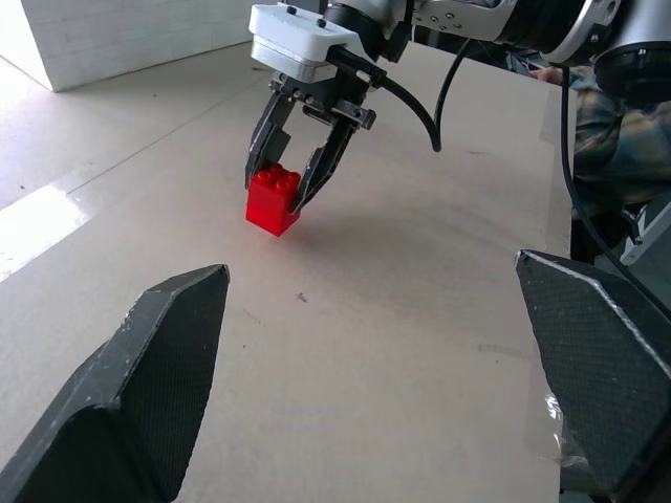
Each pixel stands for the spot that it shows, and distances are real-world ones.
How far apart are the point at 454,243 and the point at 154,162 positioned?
27.8 cm

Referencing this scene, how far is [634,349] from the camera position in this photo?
0.204ft

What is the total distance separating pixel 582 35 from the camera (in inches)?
10.68

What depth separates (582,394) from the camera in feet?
0.25

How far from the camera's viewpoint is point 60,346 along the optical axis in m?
0.24

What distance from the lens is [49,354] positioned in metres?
0.24

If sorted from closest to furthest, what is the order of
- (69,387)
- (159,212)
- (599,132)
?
1. (69,387)
2. (159,212)
3. (599,132)

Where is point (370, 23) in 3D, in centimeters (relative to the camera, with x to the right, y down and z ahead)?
(2.3, -15.0, 26.6)

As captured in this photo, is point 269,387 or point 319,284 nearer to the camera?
point 269,387

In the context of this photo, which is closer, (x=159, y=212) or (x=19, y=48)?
(x=159, y=212)

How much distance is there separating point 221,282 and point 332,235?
233 millimetres

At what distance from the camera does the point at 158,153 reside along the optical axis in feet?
1.27

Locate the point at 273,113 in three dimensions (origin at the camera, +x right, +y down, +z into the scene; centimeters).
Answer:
(-4.4, -10.0, 29.3)

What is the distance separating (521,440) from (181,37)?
579 millimetres

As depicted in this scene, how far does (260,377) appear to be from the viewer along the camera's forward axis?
240 mm

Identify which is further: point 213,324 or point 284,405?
point 284,405

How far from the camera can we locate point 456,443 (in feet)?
0.74

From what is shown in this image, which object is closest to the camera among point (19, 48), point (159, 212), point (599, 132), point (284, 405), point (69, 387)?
point (69, 387)

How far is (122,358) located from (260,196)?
0.25 m

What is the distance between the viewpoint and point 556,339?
0.08 metres

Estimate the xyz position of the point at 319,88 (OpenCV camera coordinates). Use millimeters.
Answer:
(-10, -107, 267)

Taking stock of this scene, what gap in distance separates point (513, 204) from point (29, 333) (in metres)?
0.39

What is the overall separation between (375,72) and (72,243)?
24.4cm
